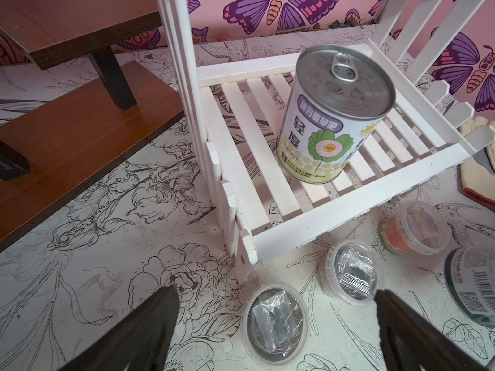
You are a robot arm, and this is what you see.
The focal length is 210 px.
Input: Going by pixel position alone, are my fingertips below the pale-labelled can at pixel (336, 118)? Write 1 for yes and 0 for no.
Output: 1
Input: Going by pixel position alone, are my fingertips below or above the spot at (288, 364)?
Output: above
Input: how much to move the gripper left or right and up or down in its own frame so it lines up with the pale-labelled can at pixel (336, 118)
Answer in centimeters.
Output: 3.8 cm to the right, then 6.2 cm up
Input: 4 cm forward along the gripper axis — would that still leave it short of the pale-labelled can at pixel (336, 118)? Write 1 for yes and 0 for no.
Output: 1
